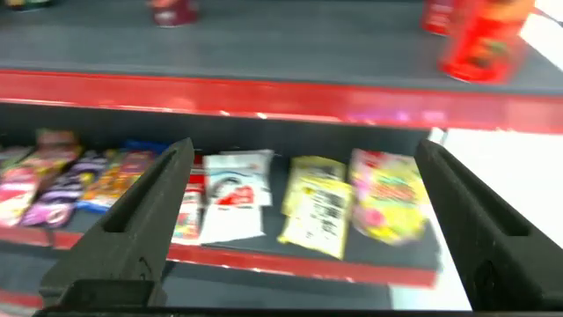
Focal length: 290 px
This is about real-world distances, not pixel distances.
Operator: Can you estimate how far point [27, 291] is from point [129, 210]? A rough figure will do.
Robot: 125 centimeters
Operator: Can you estimate how far point [413, 60] is from point [470, 239]? A rough figure will do.
Robot: 32 centimeters
Operator: Can you estimate how far point [168, 134] is from point [158, 218]? A rough figure will do.
Robot: 79 centimeters
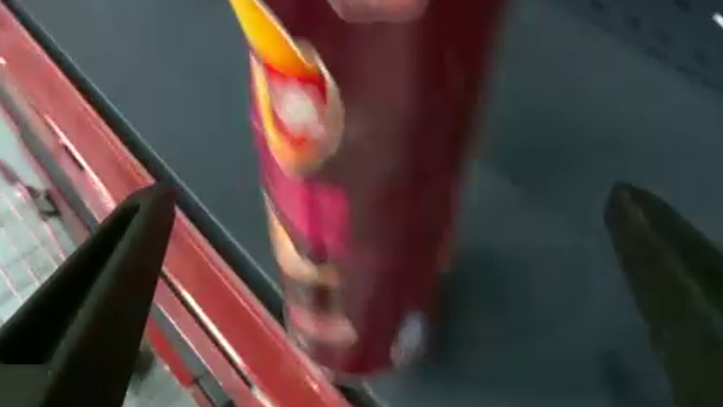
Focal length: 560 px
Operator: Can you estimate how far point [602, 248] is from point [664, 231]? A rough figure will do.
Robot: 19 centimeters
Operator: Can you estimate how far point [523, 233] is from point [508, 60]? A rough figure will do.
Robot: 14 centimeters
Operator: Can you estimate how far point [171, 113] is from point [660, 7]? A rough figure will do.
Robot: 30 centimeters
